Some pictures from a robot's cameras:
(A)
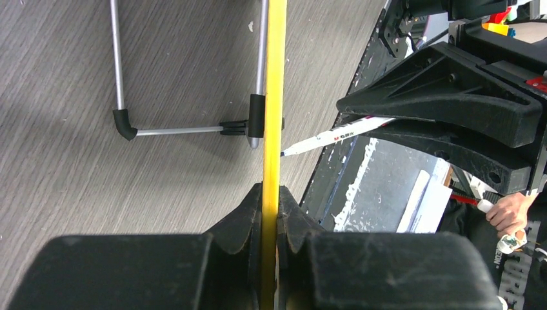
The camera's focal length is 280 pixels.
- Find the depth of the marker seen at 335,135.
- 205 millimetres
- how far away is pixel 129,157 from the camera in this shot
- 240 millimetres
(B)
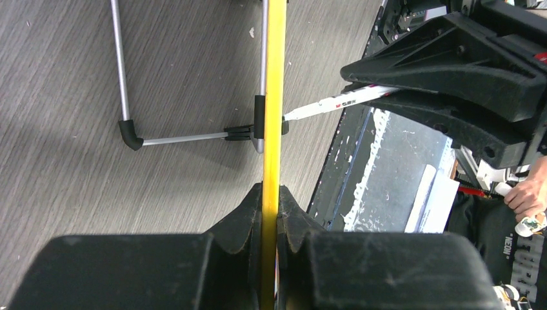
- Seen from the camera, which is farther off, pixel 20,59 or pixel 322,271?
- pixel 20,59
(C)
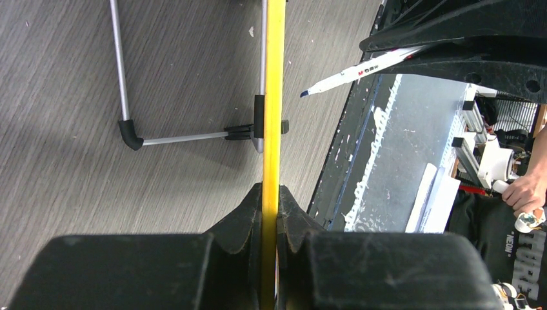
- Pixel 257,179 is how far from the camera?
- 331 millimetres
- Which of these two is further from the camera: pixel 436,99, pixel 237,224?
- pixel 436,99
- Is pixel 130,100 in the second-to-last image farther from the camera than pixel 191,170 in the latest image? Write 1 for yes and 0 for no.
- 0
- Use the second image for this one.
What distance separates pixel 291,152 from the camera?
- 363 millimetres
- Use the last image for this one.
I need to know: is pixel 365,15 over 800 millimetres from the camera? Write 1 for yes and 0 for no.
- 0
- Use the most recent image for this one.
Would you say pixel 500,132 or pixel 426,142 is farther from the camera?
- pixel 500,132
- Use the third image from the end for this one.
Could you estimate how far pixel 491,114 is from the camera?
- 143 millimetres
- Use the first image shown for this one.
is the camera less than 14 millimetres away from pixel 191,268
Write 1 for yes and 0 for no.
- 0
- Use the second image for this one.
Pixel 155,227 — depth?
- 258 millimetres
